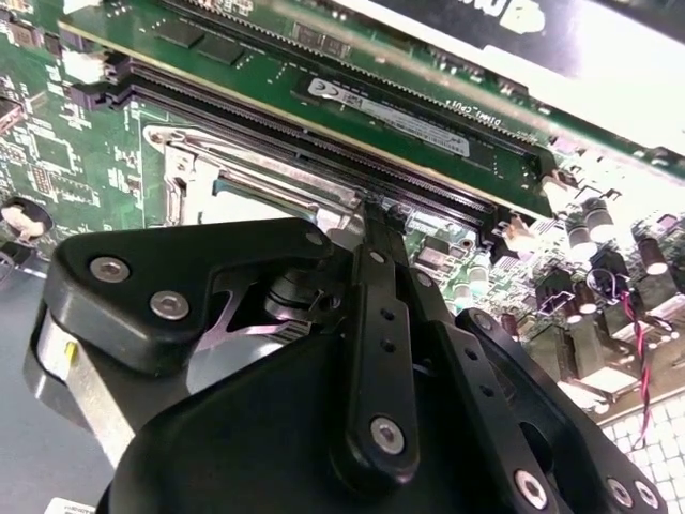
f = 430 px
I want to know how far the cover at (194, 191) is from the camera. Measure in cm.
16.7 cm
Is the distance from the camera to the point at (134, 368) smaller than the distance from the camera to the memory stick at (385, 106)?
Yes
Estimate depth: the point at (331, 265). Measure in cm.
11.7 cm
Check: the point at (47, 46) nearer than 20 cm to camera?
Yes
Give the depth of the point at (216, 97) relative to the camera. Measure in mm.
137 mm
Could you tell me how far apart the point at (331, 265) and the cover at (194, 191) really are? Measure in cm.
7.9 cm
